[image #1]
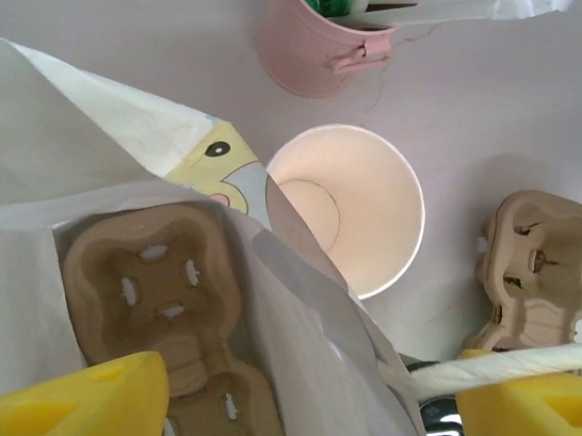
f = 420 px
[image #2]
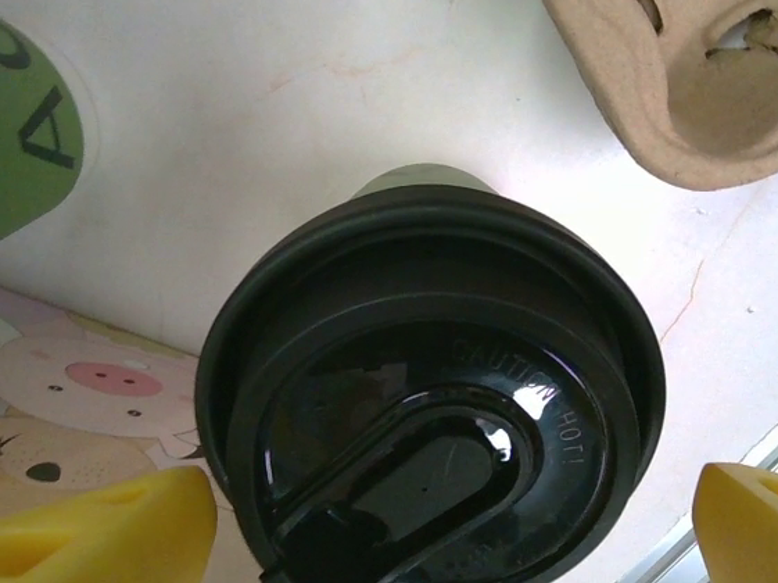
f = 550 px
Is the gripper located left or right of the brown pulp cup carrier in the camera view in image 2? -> left
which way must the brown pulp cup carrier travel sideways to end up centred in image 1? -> left
